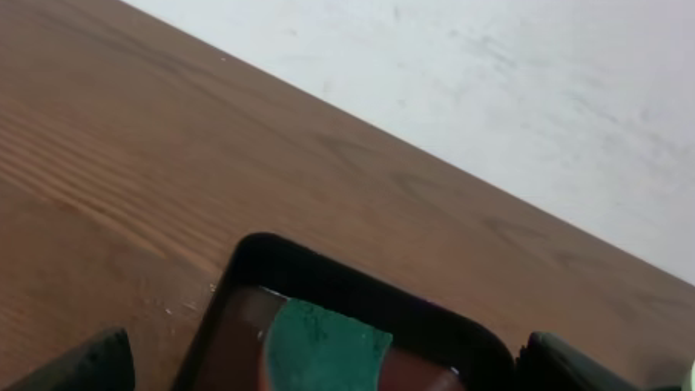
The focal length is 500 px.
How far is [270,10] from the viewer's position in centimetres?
53.6

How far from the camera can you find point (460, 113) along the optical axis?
22.70 inches

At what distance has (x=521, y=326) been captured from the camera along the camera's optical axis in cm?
42.4

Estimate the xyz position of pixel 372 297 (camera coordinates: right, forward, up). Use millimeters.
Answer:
(14, 300, -60)

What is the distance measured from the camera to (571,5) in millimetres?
507

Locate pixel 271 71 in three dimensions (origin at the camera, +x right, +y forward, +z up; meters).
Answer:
(-0.088, 0.574, 0.145)

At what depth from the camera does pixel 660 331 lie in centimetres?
53.3

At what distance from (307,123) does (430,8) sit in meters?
0.176

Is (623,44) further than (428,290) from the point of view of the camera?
Yes

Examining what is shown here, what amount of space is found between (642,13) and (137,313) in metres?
0.537

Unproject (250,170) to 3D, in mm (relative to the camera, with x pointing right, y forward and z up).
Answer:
(-82, 417, 21)

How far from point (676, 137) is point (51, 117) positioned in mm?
625

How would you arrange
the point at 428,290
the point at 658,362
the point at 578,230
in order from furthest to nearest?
the point at 578,230, the point at 658,362, the point at 428,290

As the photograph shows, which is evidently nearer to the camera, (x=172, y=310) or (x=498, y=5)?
(x=172, y=310)

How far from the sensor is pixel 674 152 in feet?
1.900

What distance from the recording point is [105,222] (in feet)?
1.000

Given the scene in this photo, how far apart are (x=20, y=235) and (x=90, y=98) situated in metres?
0.161

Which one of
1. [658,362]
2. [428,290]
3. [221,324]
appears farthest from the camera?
[658,362]

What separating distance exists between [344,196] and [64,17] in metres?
0.325

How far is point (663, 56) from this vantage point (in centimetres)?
52.6

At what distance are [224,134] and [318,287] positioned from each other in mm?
204

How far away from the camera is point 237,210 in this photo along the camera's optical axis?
371 millimetres
